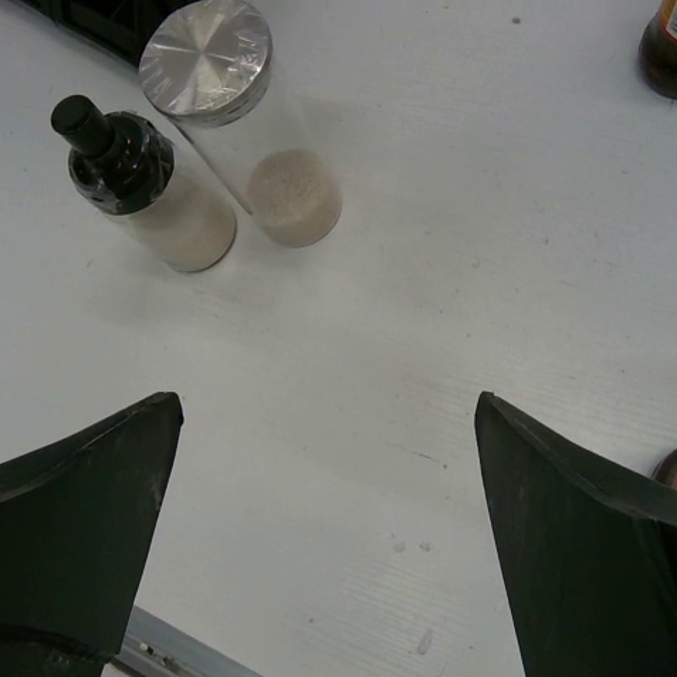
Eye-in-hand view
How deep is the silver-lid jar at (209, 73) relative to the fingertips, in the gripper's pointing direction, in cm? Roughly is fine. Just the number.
18

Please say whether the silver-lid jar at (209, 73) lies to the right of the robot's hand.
nope

